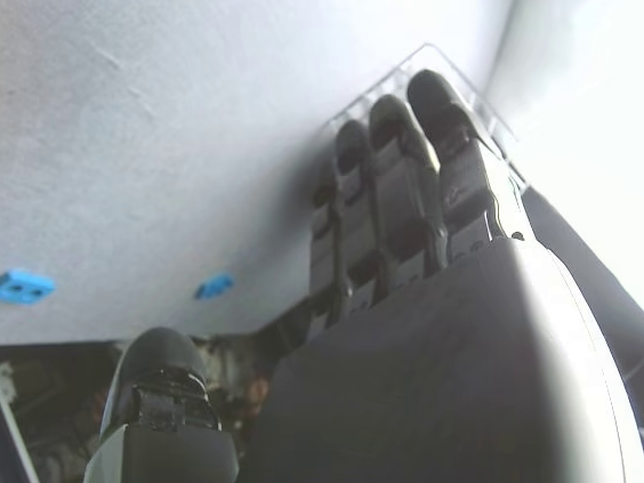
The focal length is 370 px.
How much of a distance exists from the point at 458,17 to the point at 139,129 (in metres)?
0.300

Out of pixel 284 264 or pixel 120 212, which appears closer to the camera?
pixel 120 212

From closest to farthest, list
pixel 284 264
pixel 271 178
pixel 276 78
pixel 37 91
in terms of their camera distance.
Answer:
pixel 37 91
pixel 276 78
pixel 271 178
pixel 284 264

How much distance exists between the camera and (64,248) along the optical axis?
12.19 inches

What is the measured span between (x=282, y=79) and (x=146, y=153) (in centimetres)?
11.2

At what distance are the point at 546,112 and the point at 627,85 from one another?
11.4cm

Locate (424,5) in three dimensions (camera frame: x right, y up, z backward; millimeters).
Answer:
(85, 198, -310)

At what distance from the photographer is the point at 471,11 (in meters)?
0.355

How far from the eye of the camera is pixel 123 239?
0.344m

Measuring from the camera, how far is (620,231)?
1.576ft

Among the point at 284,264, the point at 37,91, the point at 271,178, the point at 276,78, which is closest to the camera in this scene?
the point at 37,91

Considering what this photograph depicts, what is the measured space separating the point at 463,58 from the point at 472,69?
0.119 ft

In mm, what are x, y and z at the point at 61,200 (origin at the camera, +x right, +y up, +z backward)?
(-175, 28, -270)

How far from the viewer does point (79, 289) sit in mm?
367

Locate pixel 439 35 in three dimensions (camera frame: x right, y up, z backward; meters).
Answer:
(0.113, 0.198, -0.356)

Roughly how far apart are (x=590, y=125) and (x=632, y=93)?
0.069m

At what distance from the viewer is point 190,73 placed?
242 millimetres

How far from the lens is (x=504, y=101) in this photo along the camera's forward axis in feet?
1.673

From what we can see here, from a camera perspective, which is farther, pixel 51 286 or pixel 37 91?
pixel 51 286

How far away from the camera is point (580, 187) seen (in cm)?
49.7

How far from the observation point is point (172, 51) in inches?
8.85

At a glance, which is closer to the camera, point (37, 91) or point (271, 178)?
point (37, 91)

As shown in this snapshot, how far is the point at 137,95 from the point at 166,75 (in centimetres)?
2.0
